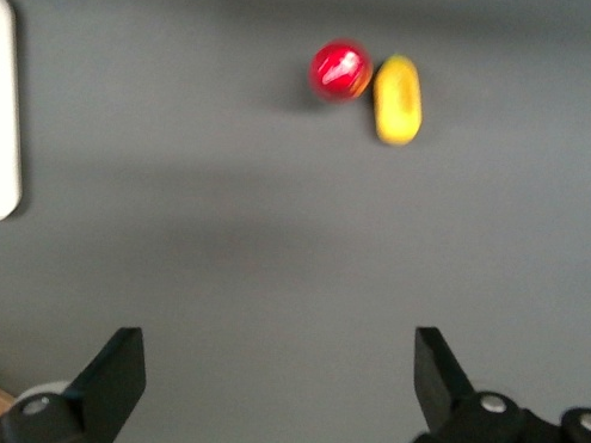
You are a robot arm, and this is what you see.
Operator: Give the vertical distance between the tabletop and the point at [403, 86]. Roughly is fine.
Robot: The point at [403, 86] is 4 cm above the tabletop.
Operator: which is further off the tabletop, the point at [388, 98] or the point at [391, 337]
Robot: Of the point at [388, 98] and the point at [391, 337], the point at [388, 98] is higher.
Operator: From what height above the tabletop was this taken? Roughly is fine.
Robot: The lens's height over the tabletop is 51 cm.
